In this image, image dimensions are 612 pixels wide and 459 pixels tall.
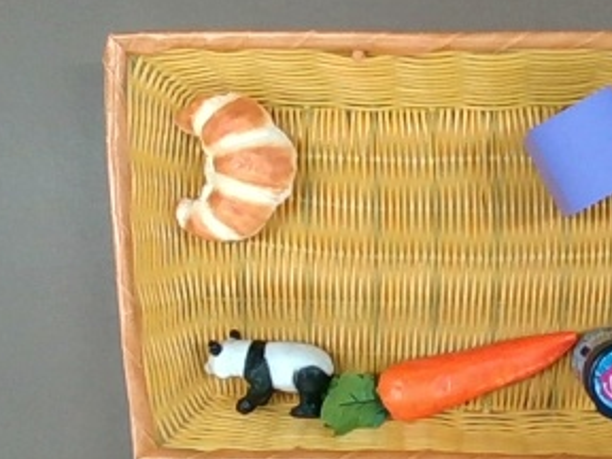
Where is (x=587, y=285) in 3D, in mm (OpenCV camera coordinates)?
(199, 39, 562)

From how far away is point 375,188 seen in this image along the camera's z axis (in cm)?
59.5

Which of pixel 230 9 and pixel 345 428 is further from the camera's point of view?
pixel 230 9

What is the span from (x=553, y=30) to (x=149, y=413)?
38.3cm

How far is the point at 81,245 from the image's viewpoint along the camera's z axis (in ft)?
2.094

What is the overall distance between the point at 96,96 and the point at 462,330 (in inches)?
12.22

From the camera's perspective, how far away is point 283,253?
1.985 feet

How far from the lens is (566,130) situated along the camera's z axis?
1.660 feet

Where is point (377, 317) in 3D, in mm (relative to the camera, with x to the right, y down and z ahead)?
(51, 64, 592)

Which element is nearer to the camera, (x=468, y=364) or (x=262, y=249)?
(x=468, y=364)

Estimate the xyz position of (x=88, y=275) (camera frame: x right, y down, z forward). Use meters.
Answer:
(-0.156, 0.036, 0.637)

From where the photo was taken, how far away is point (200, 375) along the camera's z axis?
608 millimetres

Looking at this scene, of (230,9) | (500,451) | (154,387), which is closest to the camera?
(500,451)

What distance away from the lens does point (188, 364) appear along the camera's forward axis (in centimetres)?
60.5

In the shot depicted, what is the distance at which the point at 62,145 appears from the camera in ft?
2.104

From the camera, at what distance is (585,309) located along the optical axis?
562 millimetres

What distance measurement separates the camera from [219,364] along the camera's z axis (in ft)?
1.928

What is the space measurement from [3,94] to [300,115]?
216 mm

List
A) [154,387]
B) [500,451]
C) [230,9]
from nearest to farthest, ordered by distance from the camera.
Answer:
1. [500,451]
2. [154,387]
3. [230,9]

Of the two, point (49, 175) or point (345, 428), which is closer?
point (345, 428)

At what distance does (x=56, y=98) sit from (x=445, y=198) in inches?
11.33

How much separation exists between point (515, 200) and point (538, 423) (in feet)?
0.522

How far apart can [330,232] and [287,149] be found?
0.068 m
